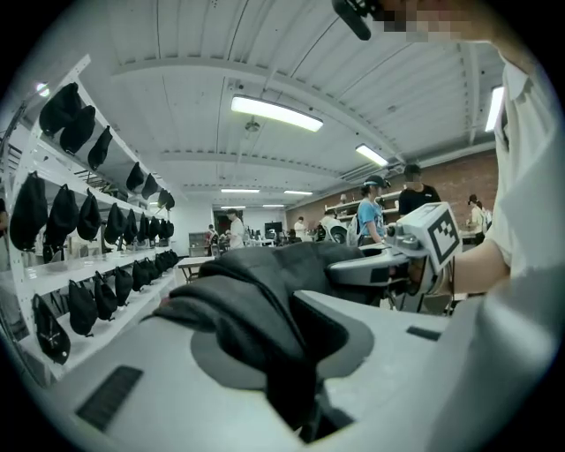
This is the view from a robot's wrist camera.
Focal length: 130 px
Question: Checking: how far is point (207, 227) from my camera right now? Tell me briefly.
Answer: From the lens, point (207, 227) is about 4.76 metres away.

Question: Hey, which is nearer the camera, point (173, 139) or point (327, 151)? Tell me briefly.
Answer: From the camera's viewpoint, the closer of point (173, 139) and point (327, 151) is point (173, 139).

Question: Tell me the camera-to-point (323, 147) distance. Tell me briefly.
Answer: From where the picture was taken, point (323, 147) is about 2.77 metres away.

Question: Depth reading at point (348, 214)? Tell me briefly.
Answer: The z-distance from the camera to point (348, 214) is 4.50 metres.

